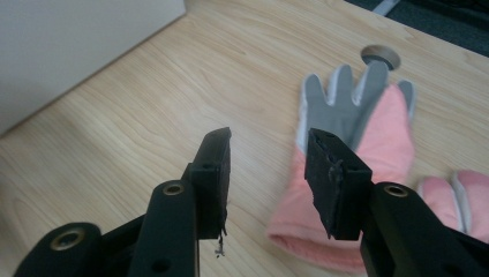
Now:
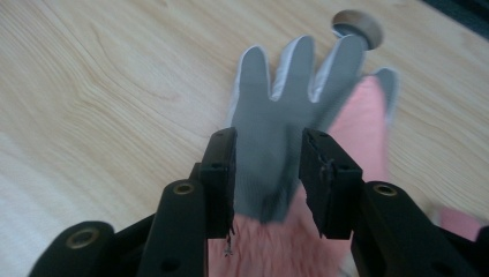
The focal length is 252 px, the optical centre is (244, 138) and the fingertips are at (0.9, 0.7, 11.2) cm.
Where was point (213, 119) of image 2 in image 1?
[289, 122]
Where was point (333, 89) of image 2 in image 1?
[369, 96]
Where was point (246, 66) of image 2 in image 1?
[308, 86]
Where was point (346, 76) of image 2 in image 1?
[376, 88]
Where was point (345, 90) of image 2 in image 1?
[376, 96]
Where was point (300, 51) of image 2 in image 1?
[342, 74]
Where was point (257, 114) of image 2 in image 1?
[321, 114]
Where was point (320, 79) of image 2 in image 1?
[358, 90]
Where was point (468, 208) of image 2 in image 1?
[485, 174]
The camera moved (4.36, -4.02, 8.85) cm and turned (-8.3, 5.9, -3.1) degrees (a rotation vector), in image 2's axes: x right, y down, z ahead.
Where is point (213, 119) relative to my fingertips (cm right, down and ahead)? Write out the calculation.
In image 1: (289, 122)
Lens distortion: small
With the camera's turn undone = (289, 122) rotated by (8.3, -5.9, 3.1) degrees = (265, 87)
Parallax in x = 265 - 213 = 52 px
Pixels from centre = 265 - 244 = 21 px
Depth = (focal length × move right - pixels from centre × move ahead) / parallax = (252 × 4.36 - 21 × 8.85) / 52 = (1098.72 - 185.85) / 52 = 912.87 / 52 = 17.6 cm
Right of the camera = (x - centre x) × depth / focal length = (213 - 244) × 17.6 / 252 = -2.2 cm
Down from the camera = (y - centre y) × depth / focal length = (119 - 138) × 17.6 / 252 = -1.3 cm
Offset = (right, down, depth) - fingertips = (-2.2, -1.3, 17.6) - (0.9, 0.7, 11.2) = (-3.1, -2.0, 6.4) cm
Between the fingers? no
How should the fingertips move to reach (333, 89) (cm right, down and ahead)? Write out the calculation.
In image 1: (369, 96)
Lens distortion: small
With the camera's turn undone = (369, 96) rotated by (8.3, -5.9, 3.1) degrees = (345, 66)
Parallax in y = 66 - 89 = -23 px
Pixels from centre = 66 - 138 = -72 px
Depth = (focal length × move down - pixels from centre × move ahead) / parallax = (252 × (-4.02) - (-72) × 8.85) / (-23) = (-1013.04 - (-637.2)) / (-23) = -375.84 / (-23) = 16.3 cm
Right of the camera = (x - centre x) × depth / focal length = (333 - 244) × 16.3 / 252 = 5.8 cm
Down from the camera = (y - centre y) × depth / focal length = (89 - 138) × 16.3 / 252 = -3.2 cm
Offset = (right, down, depth) - fingertips = (5.8, -3.2, 16.3) - (0.9, 0.7, 11.2) = (4.9, -3.9, 5.1) cm
Between the fingers? no
